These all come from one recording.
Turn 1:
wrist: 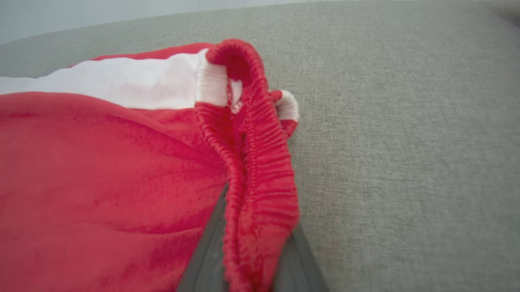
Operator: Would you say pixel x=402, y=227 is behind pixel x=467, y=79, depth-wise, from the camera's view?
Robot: No
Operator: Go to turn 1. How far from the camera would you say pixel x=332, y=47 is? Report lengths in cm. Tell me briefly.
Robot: About 16.1 cm from the camera.
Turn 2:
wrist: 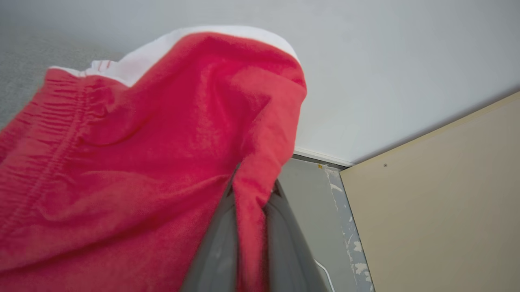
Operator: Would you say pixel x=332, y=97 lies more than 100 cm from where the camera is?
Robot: No
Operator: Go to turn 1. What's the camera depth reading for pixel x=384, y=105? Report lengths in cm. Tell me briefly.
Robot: 12.1 cm, roughly.
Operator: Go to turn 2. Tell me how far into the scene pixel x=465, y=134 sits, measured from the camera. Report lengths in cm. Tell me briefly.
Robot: Approximately 50.7 cm.
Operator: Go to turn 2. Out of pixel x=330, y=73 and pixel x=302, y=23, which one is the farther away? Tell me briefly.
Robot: That's pixel x=330, y=73.
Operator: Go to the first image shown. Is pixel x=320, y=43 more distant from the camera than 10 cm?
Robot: Yes
